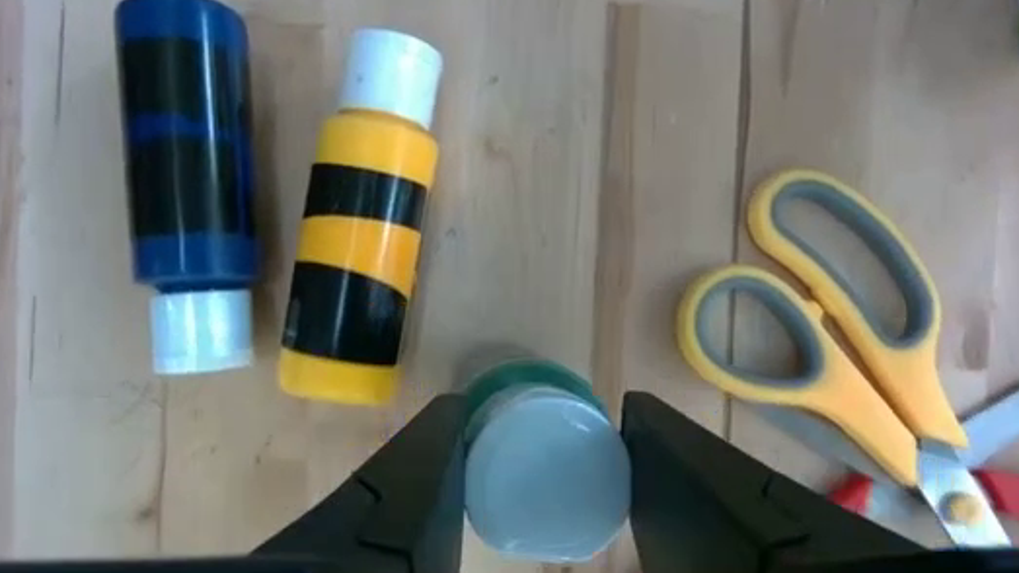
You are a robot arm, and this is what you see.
- Does the yellow-and-black tube measure less than 7 centimetres from side to side? (Y/N)
- Y.
- What would the yellow-and-black tube measure tip to tip?
- 9.8 centimetres.
- how far away is the yellow-and-black tube from the camera in this shot
- Estimated at 16.5 centimetres.
